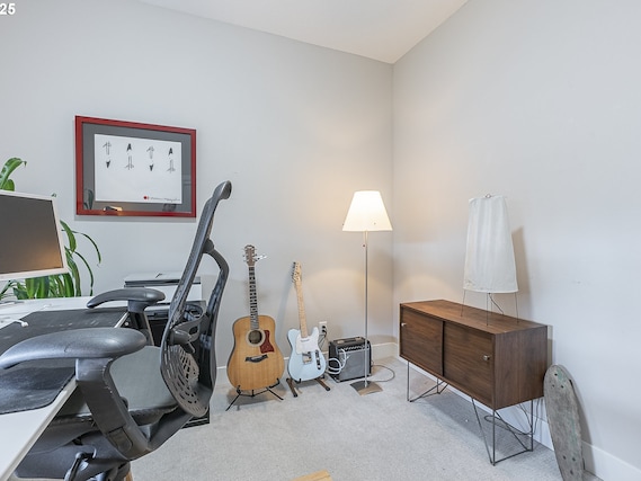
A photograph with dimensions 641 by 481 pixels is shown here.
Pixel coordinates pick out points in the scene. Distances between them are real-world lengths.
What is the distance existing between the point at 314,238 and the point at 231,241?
0.70 metres

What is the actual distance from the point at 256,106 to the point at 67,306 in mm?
1897

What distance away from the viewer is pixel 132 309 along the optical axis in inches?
54.1

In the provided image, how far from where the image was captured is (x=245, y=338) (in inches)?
90.0

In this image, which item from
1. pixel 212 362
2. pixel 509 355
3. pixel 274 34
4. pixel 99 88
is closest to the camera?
pixel 212 362

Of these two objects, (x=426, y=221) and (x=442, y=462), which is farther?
(x=426, y=221)

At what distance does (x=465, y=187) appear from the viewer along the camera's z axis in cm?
230

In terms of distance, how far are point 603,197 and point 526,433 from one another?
4.43 ft

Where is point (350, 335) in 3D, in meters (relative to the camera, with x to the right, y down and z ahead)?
(0.28, 0.85, 2.96)

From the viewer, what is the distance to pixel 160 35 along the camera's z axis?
237cm

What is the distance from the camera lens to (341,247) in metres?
2.93

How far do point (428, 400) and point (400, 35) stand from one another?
280cm

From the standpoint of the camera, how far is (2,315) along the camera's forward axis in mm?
1288

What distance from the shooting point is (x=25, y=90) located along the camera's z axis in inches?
82.2

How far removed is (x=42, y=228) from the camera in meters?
1.50

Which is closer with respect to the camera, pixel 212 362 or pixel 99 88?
pixel 212 362

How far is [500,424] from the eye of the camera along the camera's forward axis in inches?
78.3

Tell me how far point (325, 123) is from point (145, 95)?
137 cm

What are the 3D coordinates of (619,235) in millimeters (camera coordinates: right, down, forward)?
(1357, -20, 1477)

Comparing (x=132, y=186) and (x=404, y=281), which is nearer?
(x=132, y=186)

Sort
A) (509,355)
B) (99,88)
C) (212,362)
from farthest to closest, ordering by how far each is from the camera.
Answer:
(99,88)
(509,355)
(212,362)

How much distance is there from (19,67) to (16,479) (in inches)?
90.7

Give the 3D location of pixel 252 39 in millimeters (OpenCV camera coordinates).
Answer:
(-533, -1585, 2609)
